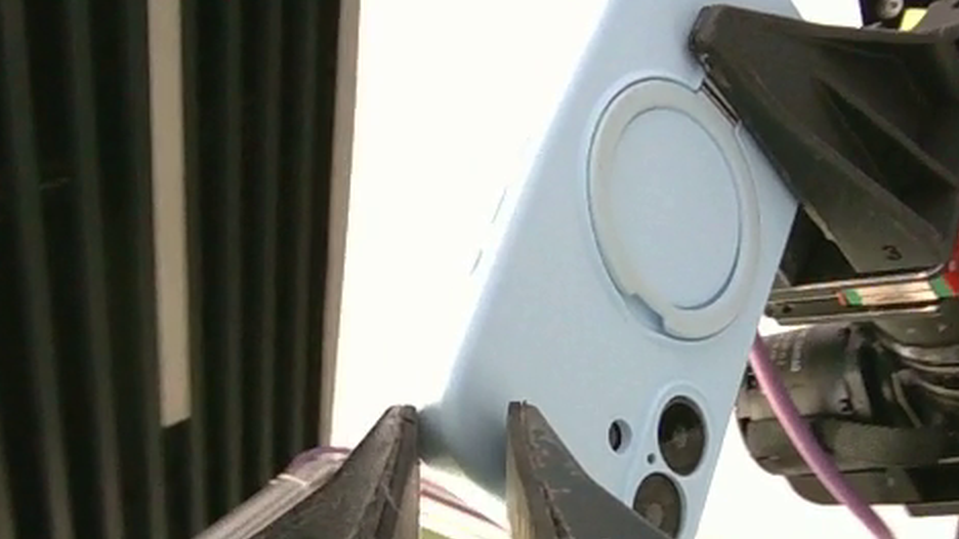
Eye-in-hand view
- Please report the left/right offset of the pale blue case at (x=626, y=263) from the gripper.
A. 3 centimetres to the right
B. 3 centimetres to the left
- A. 3 centimetres to the right
- How far must I push the gripper forward so the fingertips line up with the pale blue case?
A. 17 centimetres
B. 8 centimetres
C. 35 centimetres
D. 4 centimetres
- D. 4 centimetres
